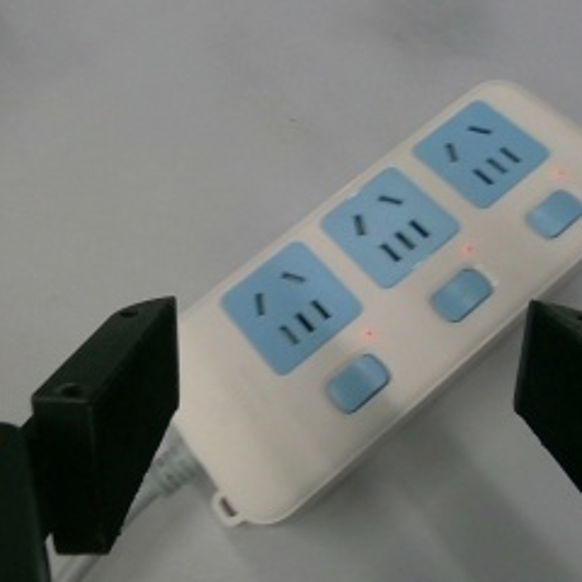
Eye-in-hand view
**Question:** How long is the power strip physically?
**Answer:** about 16.3 centimeters

**Question:** From this photo, how wide is the power strip?
**Answer:** about 6.8 centimeters

**Question:** What distance is the power strip from the camera at?
**Answer:** about 16.1 centimeters

